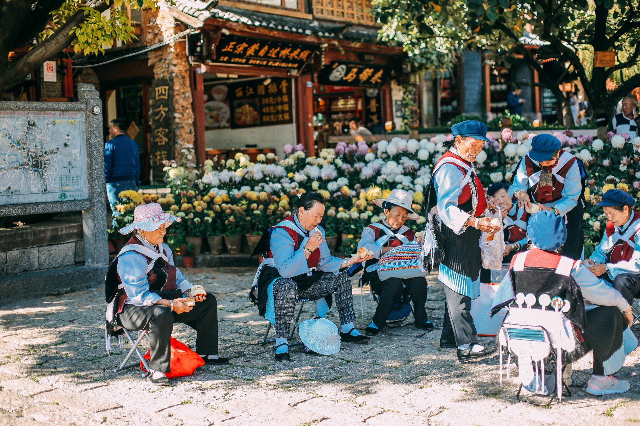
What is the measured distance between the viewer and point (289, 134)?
1521 cm

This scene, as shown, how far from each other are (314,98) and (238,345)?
13.3 m

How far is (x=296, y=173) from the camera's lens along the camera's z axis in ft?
30.5

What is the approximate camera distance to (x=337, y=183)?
29.2ft

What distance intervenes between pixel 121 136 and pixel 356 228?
3959 millimetres

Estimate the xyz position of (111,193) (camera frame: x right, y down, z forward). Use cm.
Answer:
(-319, -29, 1000)

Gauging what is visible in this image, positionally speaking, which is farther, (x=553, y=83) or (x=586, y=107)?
(x=586, y=107)

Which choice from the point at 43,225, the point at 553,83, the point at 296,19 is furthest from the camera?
the point at 296,19

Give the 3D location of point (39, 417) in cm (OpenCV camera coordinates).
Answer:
(-174, 127, 407)

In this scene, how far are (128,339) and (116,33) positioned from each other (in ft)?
15.0

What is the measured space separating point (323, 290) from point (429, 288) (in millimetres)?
2439

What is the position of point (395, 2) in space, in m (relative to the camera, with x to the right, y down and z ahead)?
(1.15, -3.24, 10.05)

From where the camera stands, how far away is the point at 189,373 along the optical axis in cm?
479

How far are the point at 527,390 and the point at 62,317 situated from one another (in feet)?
14.9

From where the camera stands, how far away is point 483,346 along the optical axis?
489cm

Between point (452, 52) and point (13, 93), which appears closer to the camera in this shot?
point (13, 93)

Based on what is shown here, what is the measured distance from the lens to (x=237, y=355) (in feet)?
17.4

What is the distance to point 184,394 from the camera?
442 centimetres

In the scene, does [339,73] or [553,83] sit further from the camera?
[339,73]

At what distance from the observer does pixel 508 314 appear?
408cm

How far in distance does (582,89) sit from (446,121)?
7435 mm

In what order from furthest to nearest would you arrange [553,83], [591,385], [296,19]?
[296,19] > [553,83] > [591,385]

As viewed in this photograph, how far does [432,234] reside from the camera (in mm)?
5062
